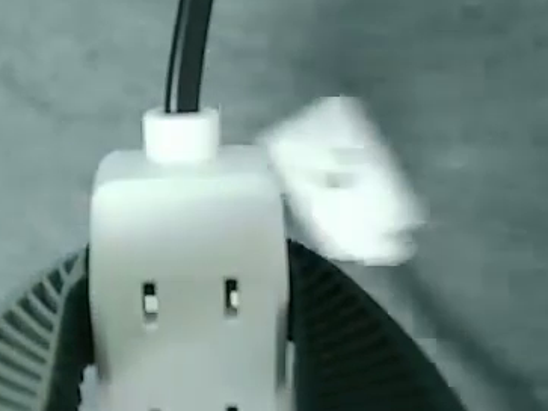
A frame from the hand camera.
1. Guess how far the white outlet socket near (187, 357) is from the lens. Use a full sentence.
Looking through the camera, the white outlet socket near (187, 357) is about 11 cm away.
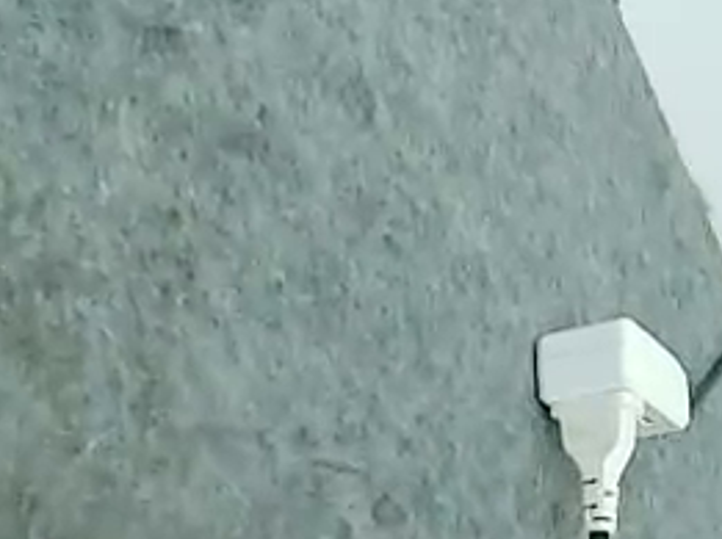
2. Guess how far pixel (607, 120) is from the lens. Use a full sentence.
Looking through the camera, pixel (607, 120) is about 43 cm away.
